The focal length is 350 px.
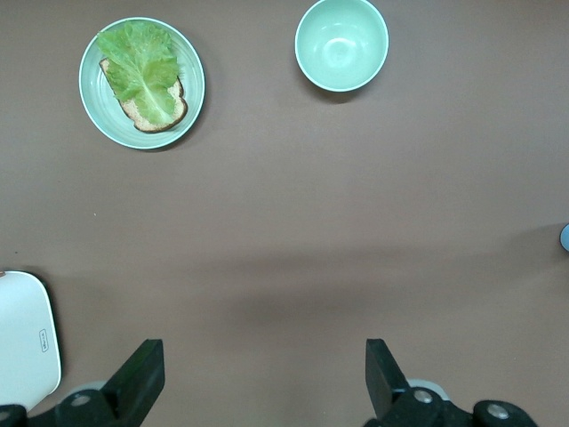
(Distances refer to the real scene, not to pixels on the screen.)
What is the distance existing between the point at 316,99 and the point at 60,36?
42.9cm

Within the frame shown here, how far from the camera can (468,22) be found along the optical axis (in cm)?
54.0

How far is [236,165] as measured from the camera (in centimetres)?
57.7

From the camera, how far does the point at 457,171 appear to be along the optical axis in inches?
22.43

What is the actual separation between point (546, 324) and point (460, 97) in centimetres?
42.3

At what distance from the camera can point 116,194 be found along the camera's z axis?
0.587 metres

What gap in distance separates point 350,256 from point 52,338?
541 millimetres

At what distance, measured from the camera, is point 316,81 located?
51.6 centimetres

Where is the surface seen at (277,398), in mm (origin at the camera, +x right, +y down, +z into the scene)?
(-17, 334, 630)

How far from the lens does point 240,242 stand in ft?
1.947

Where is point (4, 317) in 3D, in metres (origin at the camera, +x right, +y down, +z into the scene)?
(-0.412, 0.146, 0.499)

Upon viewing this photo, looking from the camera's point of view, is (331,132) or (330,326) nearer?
(331,132)

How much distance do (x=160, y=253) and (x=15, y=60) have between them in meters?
0.392

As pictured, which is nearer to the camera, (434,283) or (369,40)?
(369,40)

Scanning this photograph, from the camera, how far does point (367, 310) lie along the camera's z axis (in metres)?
0.604

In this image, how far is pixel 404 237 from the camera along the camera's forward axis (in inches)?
23.07

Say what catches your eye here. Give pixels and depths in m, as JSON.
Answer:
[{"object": "green bowl", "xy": [341, 43], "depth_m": 0.540}, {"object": "plate", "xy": [191, 107], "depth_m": 0.557}]
